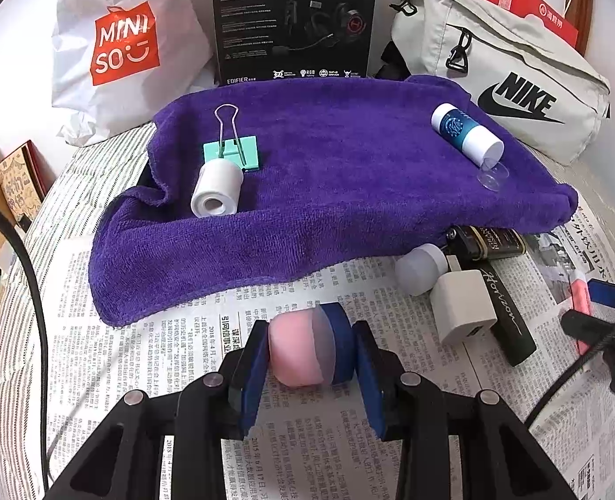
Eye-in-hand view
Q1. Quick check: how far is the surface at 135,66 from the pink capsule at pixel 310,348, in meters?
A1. 0.319

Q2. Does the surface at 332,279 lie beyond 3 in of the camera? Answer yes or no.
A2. yes

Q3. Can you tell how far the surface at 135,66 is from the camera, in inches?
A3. 7.8

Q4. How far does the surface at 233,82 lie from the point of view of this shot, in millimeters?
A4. 315

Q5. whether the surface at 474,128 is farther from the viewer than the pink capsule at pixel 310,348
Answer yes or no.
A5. yes

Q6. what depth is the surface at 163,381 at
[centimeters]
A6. 10.7

